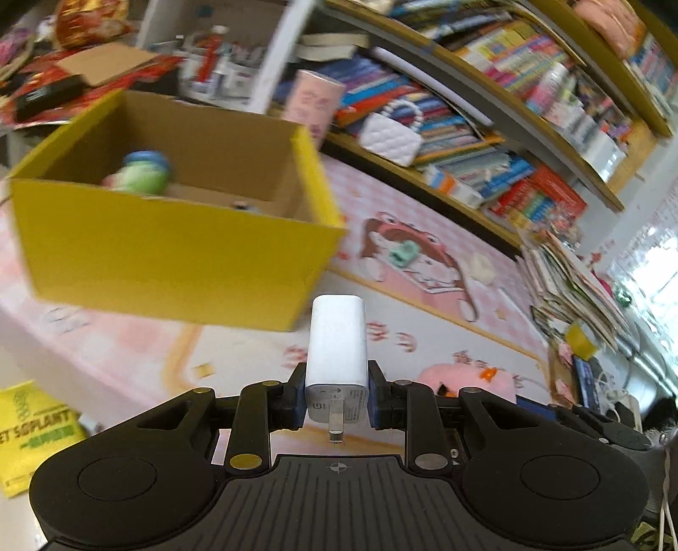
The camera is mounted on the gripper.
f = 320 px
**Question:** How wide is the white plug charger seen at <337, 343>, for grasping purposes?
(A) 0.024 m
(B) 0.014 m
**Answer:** (A)

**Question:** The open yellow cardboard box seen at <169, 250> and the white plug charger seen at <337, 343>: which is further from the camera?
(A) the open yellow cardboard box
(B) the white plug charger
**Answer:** (A)

